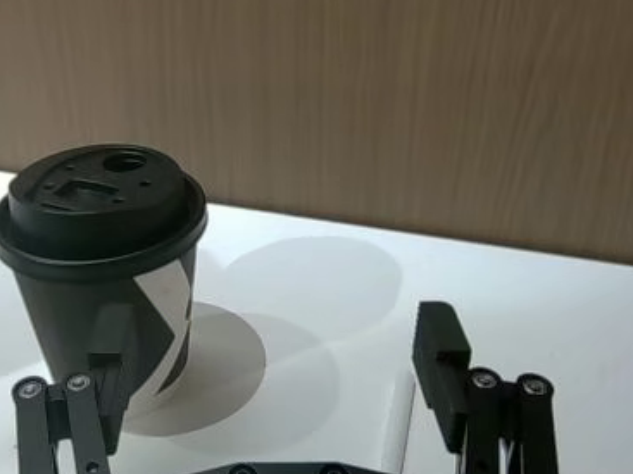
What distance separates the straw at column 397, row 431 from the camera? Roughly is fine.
It's about 0.31 metres away.

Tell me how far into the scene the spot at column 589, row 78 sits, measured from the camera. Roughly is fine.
Its depth is about 0.38 metres.

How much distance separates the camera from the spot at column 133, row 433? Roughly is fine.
About 0.30 metres.

